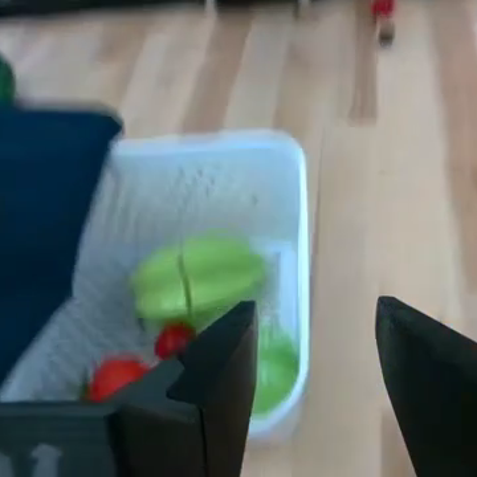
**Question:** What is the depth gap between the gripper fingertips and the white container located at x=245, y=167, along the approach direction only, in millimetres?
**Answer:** about 149 mm

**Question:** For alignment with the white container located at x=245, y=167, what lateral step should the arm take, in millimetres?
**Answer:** left 27 mm

